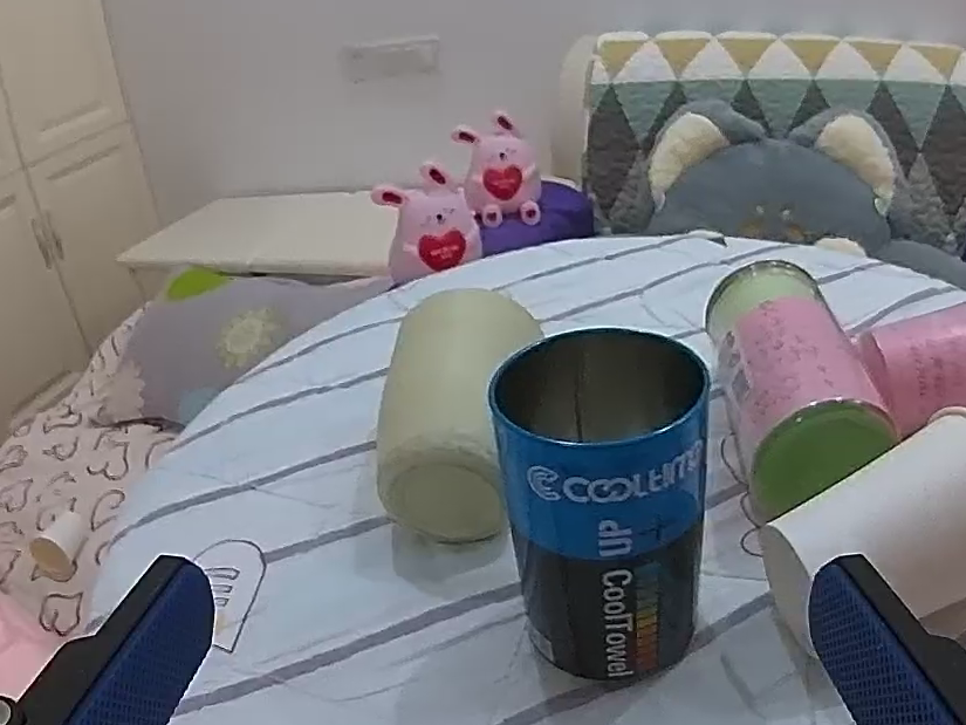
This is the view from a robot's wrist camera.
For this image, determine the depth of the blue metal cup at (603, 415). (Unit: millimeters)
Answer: ~257 millimeters
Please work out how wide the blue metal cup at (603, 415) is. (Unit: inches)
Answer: ~2.3 inches
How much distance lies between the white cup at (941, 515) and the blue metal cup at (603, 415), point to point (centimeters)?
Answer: ~12.6 centimeters
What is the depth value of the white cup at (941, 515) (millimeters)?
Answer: ~204 millimeters
